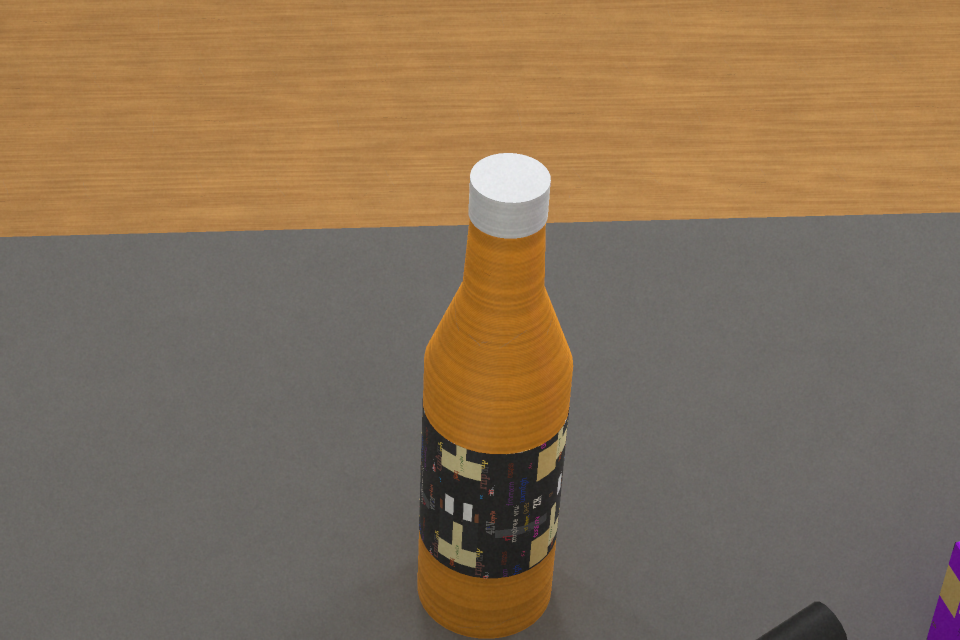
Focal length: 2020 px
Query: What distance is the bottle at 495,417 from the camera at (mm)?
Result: 791
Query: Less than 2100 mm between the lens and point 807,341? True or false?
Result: True.
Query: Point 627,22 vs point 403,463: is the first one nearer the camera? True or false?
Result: False.
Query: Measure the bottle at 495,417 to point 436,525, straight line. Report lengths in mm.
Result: 78
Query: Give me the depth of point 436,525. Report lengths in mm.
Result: 848
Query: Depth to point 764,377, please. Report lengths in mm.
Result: 1013
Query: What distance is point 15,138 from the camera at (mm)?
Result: 2132
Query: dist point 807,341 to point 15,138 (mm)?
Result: 1296
